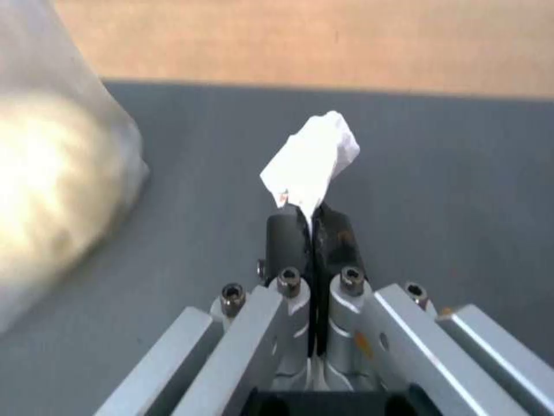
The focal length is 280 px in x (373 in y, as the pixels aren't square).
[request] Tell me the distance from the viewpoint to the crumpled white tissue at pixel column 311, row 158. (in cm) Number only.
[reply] 12.4
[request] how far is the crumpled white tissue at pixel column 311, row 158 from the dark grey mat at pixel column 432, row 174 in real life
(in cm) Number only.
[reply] 7.4
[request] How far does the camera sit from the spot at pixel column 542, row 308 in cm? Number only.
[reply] 11.8
